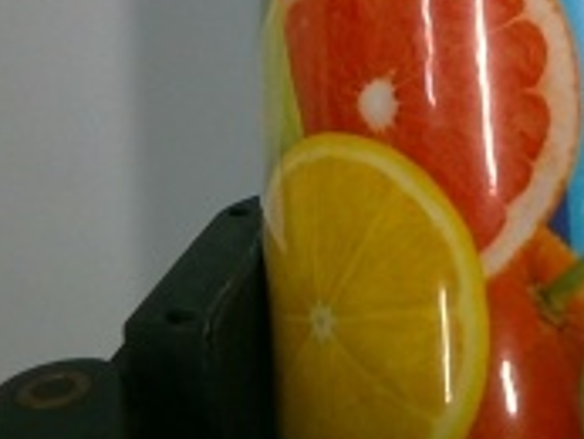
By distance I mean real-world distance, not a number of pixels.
- Now find how far point (319, 211) is from point (254, 123).
- 13.0 centimetres.
- What depth does the camera see point (568, 89) at?
- 6.3 centimetres.
- I need to know: is point (254, 123) over 40 centimetres from the camera? Return a boolean.
- False
- I want to know how far point (244, 420) is from the camera.
- 8.0 centimetres.
- Compute the depth of point (464, 187) in camera coordinates.
- 6.5 centimetres.
- what depth is point (319, 211) at
- 7.3 centimetres.
